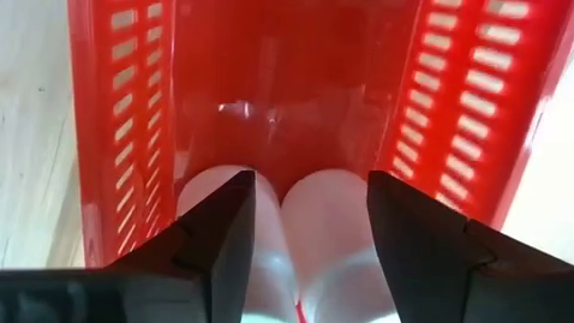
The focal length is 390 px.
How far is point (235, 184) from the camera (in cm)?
9.5
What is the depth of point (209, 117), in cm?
14.5
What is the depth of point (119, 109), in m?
0.095
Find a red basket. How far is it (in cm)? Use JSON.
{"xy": [305, 42], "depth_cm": 14.0}
